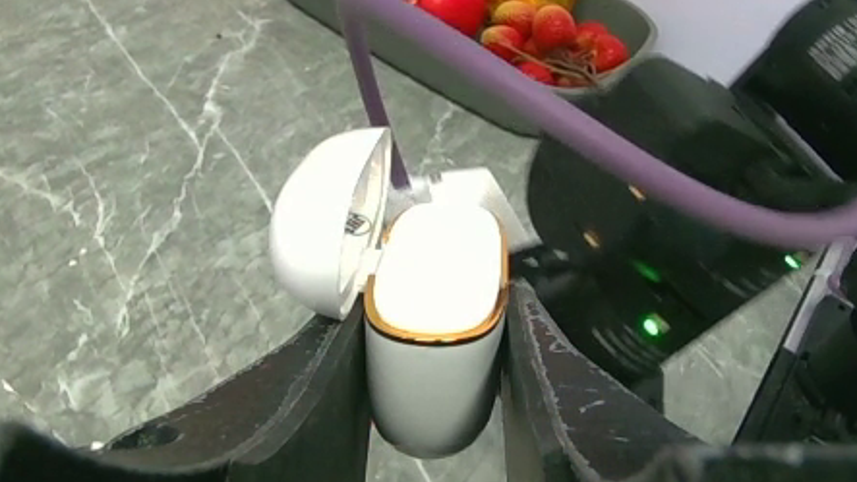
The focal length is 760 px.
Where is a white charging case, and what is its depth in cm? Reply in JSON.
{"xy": [430, 273], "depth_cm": 12.2}
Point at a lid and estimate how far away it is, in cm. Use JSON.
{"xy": [327, 215], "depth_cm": 11.5}
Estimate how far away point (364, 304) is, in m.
0.124
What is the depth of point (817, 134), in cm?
26.5
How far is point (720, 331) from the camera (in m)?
0.546
